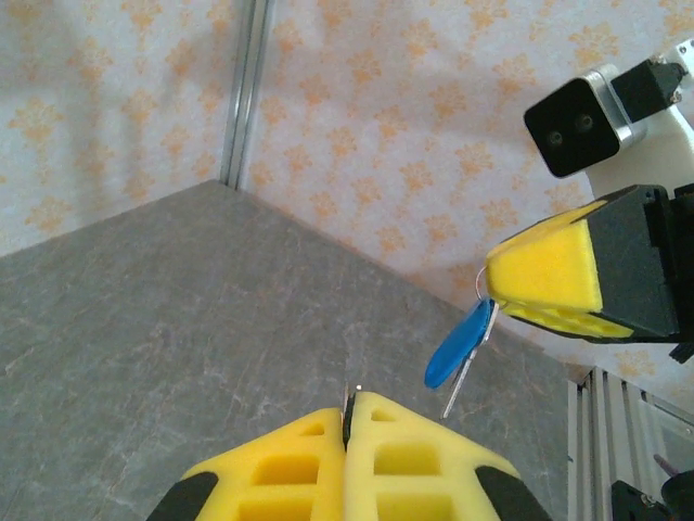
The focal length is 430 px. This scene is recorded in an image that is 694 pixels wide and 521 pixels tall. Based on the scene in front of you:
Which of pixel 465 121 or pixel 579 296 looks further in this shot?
pixel 465 121

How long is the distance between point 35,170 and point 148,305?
20.8 cm

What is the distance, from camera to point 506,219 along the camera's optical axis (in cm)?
65.5

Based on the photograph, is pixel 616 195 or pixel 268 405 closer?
pixel 616 195

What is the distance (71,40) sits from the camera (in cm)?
47.2

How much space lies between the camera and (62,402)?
39.3 centimetres

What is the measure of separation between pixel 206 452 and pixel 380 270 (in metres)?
0.414

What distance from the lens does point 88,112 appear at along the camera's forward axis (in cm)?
53.0

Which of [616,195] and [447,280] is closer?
[616,195]

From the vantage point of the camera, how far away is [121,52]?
532 mm

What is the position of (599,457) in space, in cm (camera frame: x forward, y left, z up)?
(53.1, -32.4, -24.6)

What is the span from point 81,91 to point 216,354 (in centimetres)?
35.5

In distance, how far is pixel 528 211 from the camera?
63.6 cm

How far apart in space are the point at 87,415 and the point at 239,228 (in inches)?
14.99

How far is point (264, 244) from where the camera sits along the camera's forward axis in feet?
2.266

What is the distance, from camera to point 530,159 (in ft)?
1.988

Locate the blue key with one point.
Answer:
(460,345)

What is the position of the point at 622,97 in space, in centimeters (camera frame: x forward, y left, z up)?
(19.3, -12.9, 7.5)
